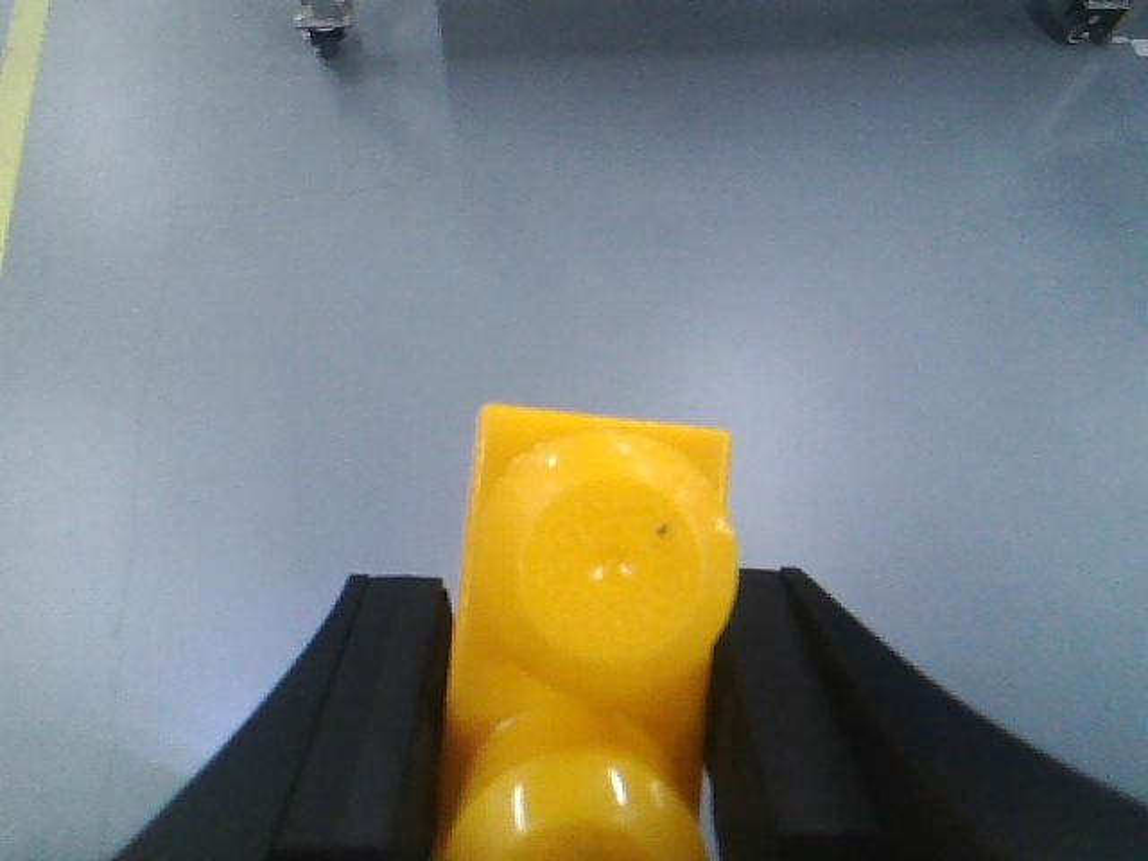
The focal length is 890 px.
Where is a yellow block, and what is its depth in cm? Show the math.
Location: (600, 564)
Endpoints: (457, 630), (710, 659)
Span in pixels = sqrt((710 - 457)**2 + (659 - 630)**2) = 255 px
Physical span ~ 2.9 cm
Depth = focal length * physical span / span in pixels = 890 * 2.9 / 255 = 10.1 cm
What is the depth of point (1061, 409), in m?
1.370
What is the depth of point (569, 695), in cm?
9.5
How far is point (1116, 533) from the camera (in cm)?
128.1
